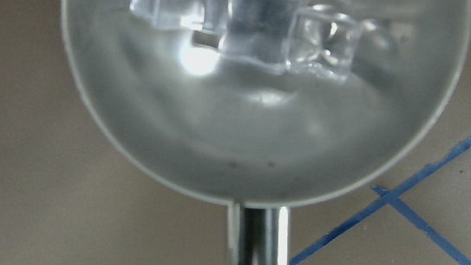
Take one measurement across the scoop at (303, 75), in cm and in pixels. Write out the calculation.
Actual span ≈ 13.0 cm
Endpoints: (74, 75), (459, 75)
Span in the image = 459 - 74 = 385 px
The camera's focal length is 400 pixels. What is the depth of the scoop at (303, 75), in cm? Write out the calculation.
Distance from the camera = focal length · actual span / span in the image = 400 · 13.0 / 385 = 13.5 cm
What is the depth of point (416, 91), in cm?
11.7
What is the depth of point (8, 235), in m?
0.356
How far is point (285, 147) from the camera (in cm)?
12.4
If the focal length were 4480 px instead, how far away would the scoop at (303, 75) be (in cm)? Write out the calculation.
Distance from the camera = focal length · actual span / span in the image = 4480 · 13.0 / 385 = 151.3 cm
